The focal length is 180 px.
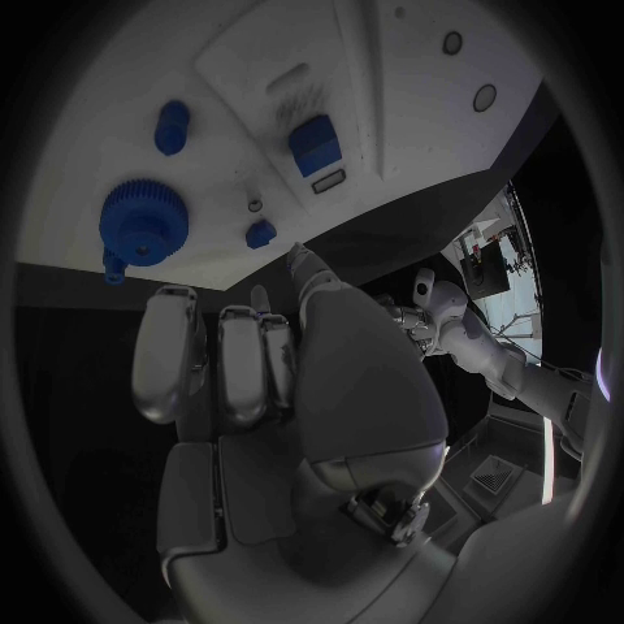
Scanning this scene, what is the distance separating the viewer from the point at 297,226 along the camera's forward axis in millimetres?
156

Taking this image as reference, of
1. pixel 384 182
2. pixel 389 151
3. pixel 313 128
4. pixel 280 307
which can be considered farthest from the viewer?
pixel 280 307

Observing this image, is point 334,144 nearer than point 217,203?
Yes

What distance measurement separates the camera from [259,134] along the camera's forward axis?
64 mm

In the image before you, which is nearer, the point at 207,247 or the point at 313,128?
the point at 313,128

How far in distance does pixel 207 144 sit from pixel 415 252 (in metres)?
0.437

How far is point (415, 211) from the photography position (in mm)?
187

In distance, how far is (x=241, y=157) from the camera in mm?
75

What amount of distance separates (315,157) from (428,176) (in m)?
0.133

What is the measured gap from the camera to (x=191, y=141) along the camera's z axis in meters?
0.056

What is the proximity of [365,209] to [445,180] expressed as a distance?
98 mm

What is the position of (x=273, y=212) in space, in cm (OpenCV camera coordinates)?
(-2.6, -6.1, 12.5)

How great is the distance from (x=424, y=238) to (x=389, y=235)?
0.121 m

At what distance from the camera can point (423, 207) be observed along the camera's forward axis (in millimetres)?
182

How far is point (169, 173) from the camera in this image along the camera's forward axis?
6.1 centimetres

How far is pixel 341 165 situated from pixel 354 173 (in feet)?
0.048

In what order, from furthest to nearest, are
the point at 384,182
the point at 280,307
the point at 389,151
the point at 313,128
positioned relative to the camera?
the point at 280,307 → the point at 384,182 → the point at 389,151 → the point at 313,128

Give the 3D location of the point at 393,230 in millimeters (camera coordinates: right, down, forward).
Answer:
(127, -94, 227)

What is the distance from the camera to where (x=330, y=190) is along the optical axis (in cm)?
11.5

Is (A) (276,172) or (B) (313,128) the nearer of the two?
(B) (313,128)

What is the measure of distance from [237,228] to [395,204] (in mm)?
166

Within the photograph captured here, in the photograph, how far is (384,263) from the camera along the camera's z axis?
14.56 inches

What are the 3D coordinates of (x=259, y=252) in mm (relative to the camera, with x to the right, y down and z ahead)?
(-50, -48, 173)
